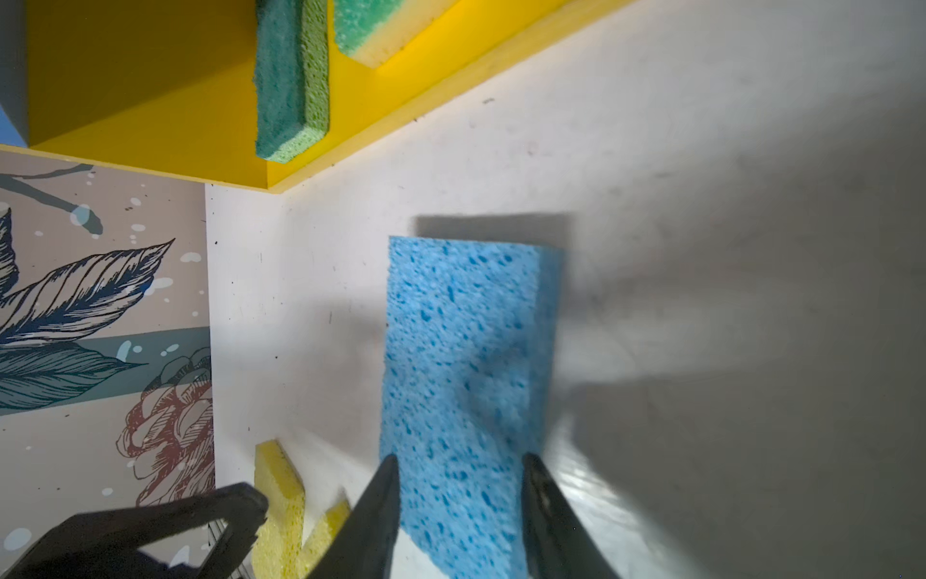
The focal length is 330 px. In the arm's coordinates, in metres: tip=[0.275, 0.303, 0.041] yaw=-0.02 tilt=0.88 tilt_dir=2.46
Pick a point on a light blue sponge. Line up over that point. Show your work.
Light blue sponge: at (461, 350)
Spot straight below the gripper: (496, 452)
Offset right in the image ≈ -0.014 m
Offset up in the image ≈ 0.030 m
Image right, in the arm's axes = (cos(yaw), sin(yaw)) = (cos(-0.02), sin(-0.02)) = (1.000, -0.020)
Image up, in the arm's axes = (-sin(yaw), cos(yaw)) = (0.020, 1.000)
Move = offset right * image right + offset up * image up = -0.014 * (1.000, -0.020) + 0.030 * (0.020, 1.000) = (-0.013, 0.030) m
Goal = tip + move = (0.275, 0.303) + (-0.013, 0.030) = (0.262, 0.333) m
Distance to move = sqrt((-0.013)^2 + 0.030^2) = 0.033 m
Lined up to begin with (within 0.02 m)? 0.033 >= 0.02, so no
